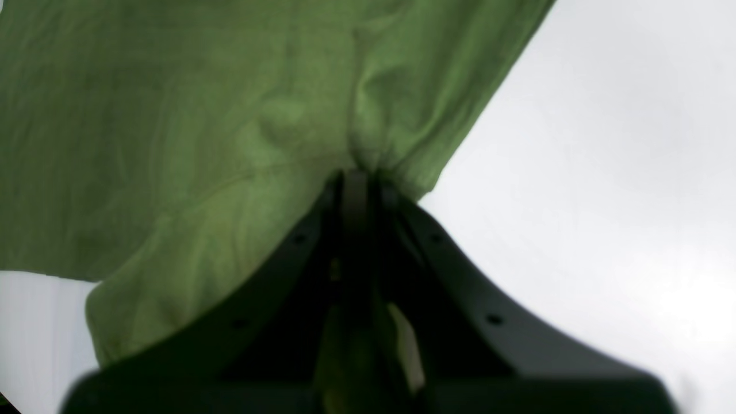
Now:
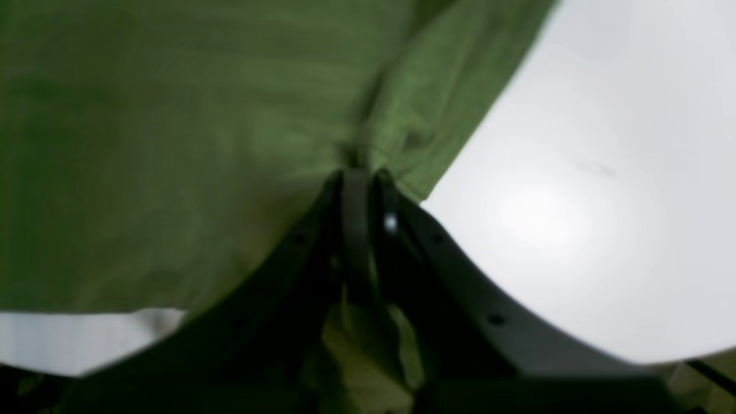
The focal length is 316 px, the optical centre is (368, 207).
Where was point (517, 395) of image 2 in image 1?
on the gripper
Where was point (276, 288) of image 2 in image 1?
on the gripper
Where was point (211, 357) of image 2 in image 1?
on the gripper
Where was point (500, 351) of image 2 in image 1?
on the gripper
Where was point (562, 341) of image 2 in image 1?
on the gripper
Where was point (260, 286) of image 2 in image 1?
on the gripper
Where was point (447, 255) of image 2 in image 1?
on the gripper
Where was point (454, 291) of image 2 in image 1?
on the gripper
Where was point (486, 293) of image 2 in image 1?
on the gripper
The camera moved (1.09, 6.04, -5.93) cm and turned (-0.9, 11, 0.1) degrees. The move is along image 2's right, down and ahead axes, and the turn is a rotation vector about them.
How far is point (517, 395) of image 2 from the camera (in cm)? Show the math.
In image 1: it moves with the camera, so can't triangulate
Estimated depth ≈ 3.9 cm
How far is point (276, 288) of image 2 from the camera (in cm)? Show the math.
In image 1: it moves with the camera, so can't triangulate
Estimated depth ≈ 6.7 cm
